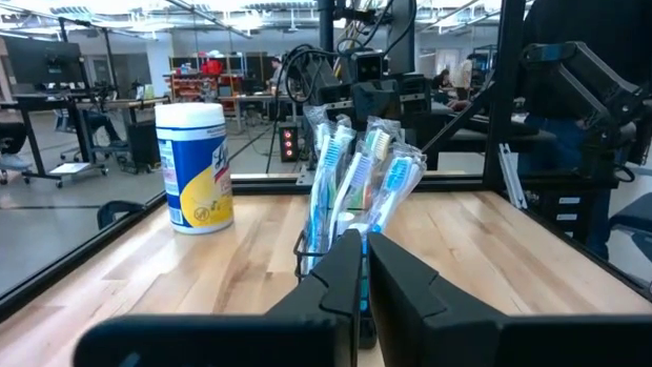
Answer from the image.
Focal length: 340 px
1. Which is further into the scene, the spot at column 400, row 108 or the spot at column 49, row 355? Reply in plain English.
In terms of distance to the camera, between the spot at column 400, row 108 and the spot at column 49, row 355 the larger belongs to the spot at column 400, row 108.
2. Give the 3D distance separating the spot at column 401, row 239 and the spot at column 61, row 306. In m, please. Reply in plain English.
Taking depth into account, the spot at column 401, row 239 and the spot at column 61, row 306 are 0.504 m apart.
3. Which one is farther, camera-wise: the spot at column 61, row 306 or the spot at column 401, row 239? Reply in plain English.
Depth comparison of the spot at column 61, row 306 and the spot at column 401, row 239: the farther is the spot at column 401, row 239.
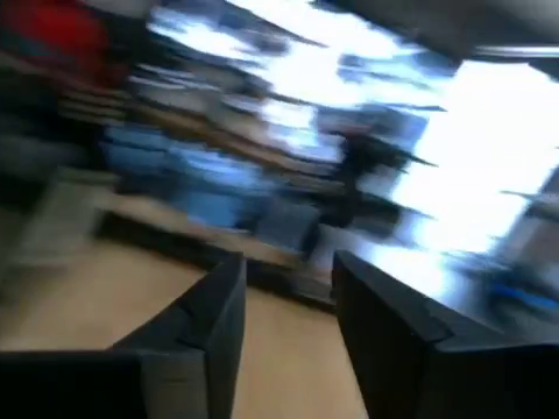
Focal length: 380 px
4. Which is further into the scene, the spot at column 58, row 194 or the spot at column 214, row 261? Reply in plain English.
In terms of distance to the camera, between the spot at column 58, row 194 and the spot at column 214, row 261 the larger belongs to the spot at column 214, row 261.
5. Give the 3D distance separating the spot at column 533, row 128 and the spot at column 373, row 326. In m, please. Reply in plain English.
Taking depth into account, the spot at column 533, row 128 and the spot at column 373, row 326 are 3.900 m apart.
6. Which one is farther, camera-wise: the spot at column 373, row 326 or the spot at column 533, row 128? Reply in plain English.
Depth comparison of the spot at column 373, row 326 and the spot at column 533, row 128: the farther is the spot at column 533, row 128.
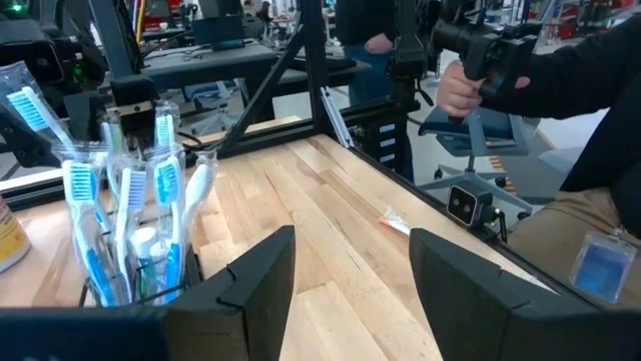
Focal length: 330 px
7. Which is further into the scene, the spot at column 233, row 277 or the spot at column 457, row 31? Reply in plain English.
In terms of distance to the camera, between the spot at column 233, row 277 and the spot at column 457, row 31 the larger belongs to the spot at column 457, row 31.
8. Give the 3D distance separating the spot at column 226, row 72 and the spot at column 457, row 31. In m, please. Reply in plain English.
Taking depth into account, the spot at column 226, row 72 and the spot at column 457, row 31 are 0.753 m apart.
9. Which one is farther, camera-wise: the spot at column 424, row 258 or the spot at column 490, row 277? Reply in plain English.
Depth comparison of the spot at column 424, row 258 and the spot at column 490, row 277: the farther is the spot at column 424, row 258.
